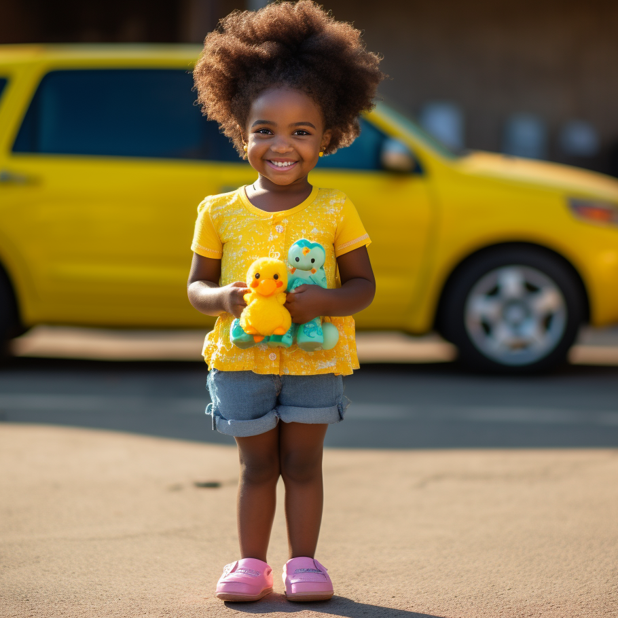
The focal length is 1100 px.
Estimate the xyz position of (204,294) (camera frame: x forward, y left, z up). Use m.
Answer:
(2.82, 0.27, 0.04)

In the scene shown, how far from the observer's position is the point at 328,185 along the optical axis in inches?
253

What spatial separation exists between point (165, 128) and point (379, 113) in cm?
129

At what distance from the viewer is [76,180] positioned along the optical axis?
643cm

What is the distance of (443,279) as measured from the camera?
21.3ft

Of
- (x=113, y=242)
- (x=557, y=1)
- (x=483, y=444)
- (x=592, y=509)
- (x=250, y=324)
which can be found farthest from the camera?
(x=557, y=1)

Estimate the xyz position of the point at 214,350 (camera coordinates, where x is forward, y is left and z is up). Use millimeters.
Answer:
(2860, 244, -108)

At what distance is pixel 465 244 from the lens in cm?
642

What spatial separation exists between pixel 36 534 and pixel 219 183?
128 inches

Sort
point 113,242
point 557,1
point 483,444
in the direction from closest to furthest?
point 483,444
point 113,242
point 557,1

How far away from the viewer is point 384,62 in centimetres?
1272

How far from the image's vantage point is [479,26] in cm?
1257

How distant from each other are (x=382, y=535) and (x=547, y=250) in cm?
341

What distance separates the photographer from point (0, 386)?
627 centimetres

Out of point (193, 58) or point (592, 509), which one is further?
point (193, 58)

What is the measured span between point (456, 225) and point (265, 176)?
369 centimetres

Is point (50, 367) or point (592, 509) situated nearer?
point (592, 509)

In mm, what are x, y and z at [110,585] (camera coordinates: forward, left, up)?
(3021, 543, -756)

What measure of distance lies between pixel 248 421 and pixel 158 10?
1109cm

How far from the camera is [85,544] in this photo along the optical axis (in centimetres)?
340

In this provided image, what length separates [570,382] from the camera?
6473 millimetres

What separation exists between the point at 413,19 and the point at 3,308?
24.7 ft

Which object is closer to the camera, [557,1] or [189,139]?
[189,139]
